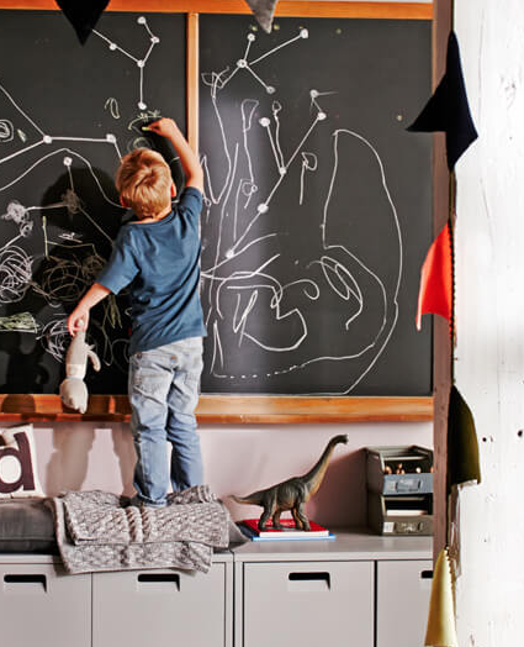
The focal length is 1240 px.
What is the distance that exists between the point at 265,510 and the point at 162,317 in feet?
2.28

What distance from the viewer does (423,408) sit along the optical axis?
13.8ft

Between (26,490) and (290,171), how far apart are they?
54.0 inches

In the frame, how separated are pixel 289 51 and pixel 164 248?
2.67ft

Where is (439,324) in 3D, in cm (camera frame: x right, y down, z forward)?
(34, 0, 241)

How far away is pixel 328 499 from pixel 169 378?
72 cm

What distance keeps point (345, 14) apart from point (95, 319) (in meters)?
1.33

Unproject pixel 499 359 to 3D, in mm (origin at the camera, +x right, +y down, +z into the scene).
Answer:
(441, 68, 2321)

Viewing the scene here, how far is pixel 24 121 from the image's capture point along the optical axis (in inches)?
160

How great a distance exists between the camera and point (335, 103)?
13.8ft

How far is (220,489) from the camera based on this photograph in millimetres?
4184

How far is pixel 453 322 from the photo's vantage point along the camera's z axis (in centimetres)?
230

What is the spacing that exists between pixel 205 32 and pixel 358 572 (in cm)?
182

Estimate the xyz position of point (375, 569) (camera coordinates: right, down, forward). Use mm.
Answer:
(341, 741, 3740)

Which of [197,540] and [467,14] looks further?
[197,540]

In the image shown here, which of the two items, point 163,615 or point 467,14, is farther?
point 163,615

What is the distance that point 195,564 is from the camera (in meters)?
3.62

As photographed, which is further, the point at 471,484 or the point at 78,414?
the point at 78,414

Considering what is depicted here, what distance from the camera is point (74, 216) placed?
4079mm

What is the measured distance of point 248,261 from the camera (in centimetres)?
417

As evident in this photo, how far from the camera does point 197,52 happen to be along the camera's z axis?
414 cm
